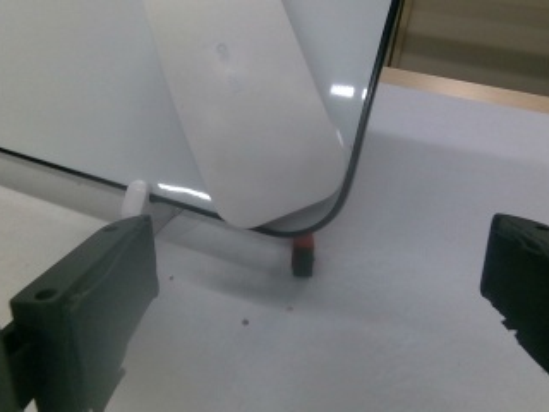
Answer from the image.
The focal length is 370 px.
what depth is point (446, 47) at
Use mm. 1349 millimetres
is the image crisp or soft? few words Slightly soft and grainy
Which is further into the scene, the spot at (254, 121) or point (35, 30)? Point (35, 30)
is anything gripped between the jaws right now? No, the jaws are open and nothing is gripped between them.
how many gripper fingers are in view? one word Two
